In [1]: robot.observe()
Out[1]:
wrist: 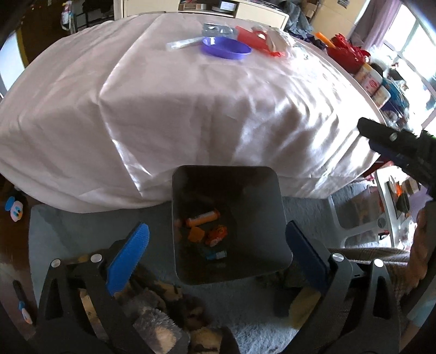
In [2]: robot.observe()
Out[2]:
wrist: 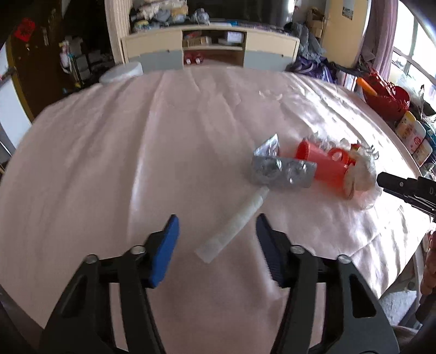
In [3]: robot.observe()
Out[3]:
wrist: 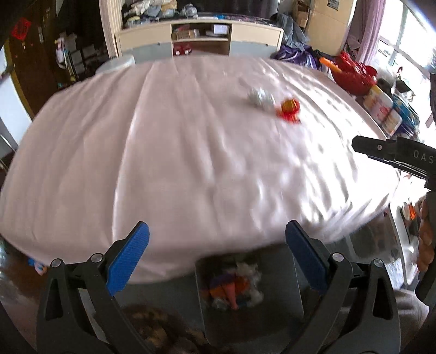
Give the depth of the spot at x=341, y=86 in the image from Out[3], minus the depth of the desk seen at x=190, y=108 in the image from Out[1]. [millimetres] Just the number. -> 264
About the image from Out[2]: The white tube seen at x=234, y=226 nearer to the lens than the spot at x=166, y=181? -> yep
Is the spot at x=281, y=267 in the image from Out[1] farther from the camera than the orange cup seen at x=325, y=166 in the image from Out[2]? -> yep
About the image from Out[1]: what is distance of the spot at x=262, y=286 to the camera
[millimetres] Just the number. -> 402
